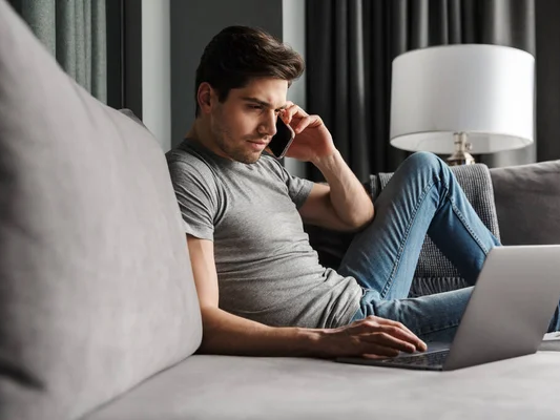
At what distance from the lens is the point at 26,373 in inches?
24.8

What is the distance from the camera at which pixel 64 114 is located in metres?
0.74

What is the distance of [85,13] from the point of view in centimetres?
214

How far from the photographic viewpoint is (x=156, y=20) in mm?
2771

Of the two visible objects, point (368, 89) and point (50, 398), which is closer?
point (50, 398)

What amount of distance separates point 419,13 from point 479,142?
1.96ft

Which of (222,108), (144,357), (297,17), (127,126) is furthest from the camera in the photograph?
(297,17)

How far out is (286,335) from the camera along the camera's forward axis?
1.17 meters

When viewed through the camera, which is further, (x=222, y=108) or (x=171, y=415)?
(x=222, y=108)

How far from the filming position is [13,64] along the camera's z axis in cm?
68

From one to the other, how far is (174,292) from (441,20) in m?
2.59

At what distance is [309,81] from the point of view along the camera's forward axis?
331 cm

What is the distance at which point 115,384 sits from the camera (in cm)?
75

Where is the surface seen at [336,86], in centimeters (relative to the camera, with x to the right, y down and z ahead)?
(24, -52, 325)

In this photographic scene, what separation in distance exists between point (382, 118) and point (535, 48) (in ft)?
2.33

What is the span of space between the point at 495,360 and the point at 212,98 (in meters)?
0.80

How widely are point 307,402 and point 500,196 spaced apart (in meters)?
1.46

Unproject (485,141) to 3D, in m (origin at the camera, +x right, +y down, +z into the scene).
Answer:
(0.84, -0.28, 3.12)

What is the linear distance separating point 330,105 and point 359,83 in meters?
0.16

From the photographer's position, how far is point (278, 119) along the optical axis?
166 centimetres

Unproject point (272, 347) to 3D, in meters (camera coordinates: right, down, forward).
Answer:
(-0.01, 0.21, 1.16)

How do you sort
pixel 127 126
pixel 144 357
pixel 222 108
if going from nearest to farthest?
pixel 144 357, pixel 127 126, pixel 222 108

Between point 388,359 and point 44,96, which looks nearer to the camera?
point 44,96
